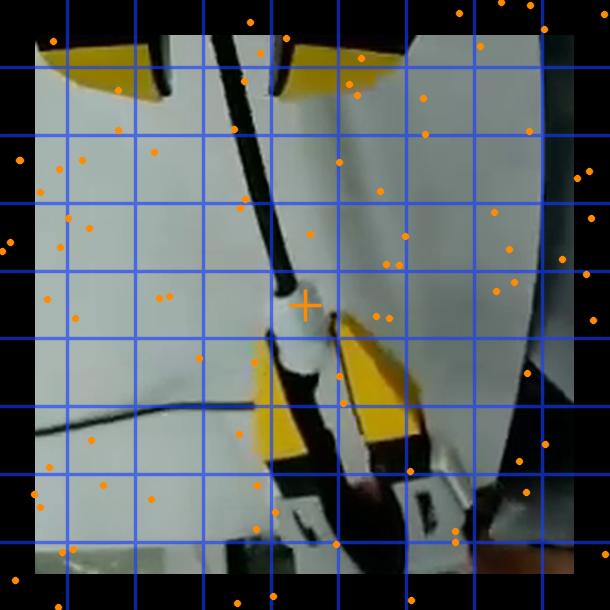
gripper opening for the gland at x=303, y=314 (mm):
20
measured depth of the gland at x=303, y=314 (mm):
166
